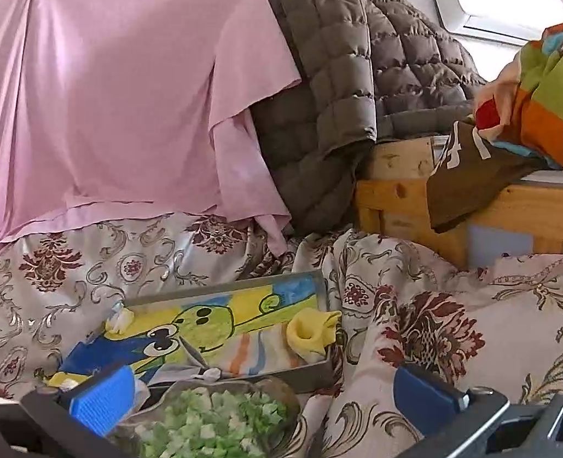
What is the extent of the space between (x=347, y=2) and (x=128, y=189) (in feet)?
2.481

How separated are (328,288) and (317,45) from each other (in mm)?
518

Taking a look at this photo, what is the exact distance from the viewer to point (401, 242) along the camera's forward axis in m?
0.568

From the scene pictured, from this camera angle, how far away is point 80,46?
1087 mm

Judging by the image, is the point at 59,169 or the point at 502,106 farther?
the point at 59,169

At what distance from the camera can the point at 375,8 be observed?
2.967 feet

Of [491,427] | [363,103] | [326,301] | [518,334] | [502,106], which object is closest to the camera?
[491,427]

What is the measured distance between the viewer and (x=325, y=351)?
0.419 metres

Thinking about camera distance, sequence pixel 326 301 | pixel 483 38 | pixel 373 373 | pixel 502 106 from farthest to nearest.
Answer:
pixel 483 38 > pixel 326 301 > pixel 502 106 > pixel 373 373

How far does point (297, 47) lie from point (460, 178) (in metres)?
0.530

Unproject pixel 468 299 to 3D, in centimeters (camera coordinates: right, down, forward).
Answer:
(18.6, 6.7, 37.0)

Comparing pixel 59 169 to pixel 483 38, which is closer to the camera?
pixel 59 169

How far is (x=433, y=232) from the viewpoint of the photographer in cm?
60.0

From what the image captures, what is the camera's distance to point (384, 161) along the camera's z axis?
2.547 feet

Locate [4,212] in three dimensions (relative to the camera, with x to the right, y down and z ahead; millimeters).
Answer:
(-808, -68, 990)

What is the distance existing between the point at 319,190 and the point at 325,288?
0.327 m

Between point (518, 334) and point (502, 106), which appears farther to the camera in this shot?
point (502, 106)

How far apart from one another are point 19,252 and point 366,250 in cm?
74.9

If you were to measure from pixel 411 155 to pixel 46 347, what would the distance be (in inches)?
27.93

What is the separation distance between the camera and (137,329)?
0.627 m

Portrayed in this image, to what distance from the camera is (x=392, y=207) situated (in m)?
0.718

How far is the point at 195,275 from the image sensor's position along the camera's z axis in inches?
29.18

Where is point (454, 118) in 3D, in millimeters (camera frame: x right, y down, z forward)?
(354, -232, 761)
